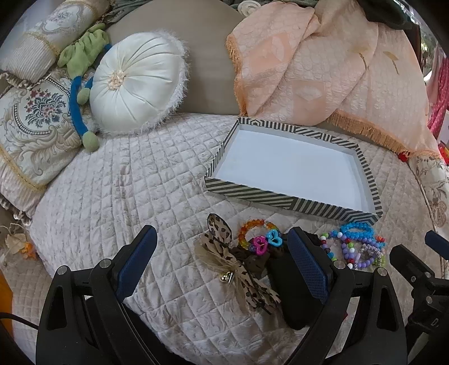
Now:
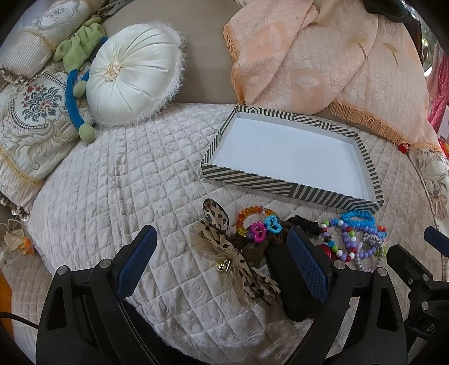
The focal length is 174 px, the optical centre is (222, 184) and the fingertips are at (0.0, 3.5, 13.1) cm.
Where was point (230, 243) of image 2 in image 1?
[233, 256]
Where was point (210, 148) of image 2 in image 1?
[214, 161]
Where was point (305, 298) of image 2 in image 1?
[304, 307]
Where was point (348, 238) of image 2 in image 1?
[347, 249]
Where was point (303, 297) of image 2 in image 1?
[303, 305]
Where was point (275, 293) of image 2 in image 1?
[276, 303]
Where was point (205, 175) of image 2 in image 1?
[209, 188]
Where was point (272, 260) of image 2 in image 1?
[273, 271]
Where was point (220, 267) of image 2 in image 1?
[223, 278]
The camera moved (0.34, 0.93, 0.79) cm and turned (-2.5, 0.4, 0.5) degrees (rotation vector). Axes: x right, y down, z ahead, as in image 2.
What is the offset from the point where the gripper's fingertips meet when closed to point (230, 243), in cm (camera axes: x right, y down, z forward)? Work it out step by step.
Same point in image 1: (233, 256)
Lens distortion: small
With the camera's turn undone = (233, 256) rotated by (2.5, -0.4, -0.5) degrees = (232, 247)
Shift in y = 247 - 243 = 4 px, too small to triangulate
Depth by eye ≈ 19.5 cm
Right of the camera ≈ 1.0 cm
Down from the camera ≈ 7.0 cm
From the fingertips = (right, down, depth) - fingertips = (1.0, 7.0, 19.5) - (0.0, 3.5, 13.1) = (1.0, 3.5, 6.4) cm
Would closing now pinch that exact spot? no
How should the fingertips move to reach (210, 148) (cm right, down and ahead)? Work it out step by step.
Same point in image 1: (214, 161)
Lens distortion: small
With the camera's turn undone = (214, 161) rotated by (2.5, -0.4, -0.5) degrees = (212, 153)
Shift in y = 153 - 148 = 5 px, too small to triangulate
Depth by eye ≈ 29.9 cm
Right of the camera = (x - centre x) × depth / focal length = (210 - 222) × 29.9 / 174 = -2.1 cm
Down from the camera = (y - centre y) × depth / focal length = (148 - 184) × 29.9 / 174 = -6.2 cm
From the fingertips = (right, down, depth) - fingertips = (-2.1, -6.2, 29.9) - (0.0, 3.5, 13.1) = (-2.1, -9.7, 16.8) cm
Would closing now pinch that exact spot? no
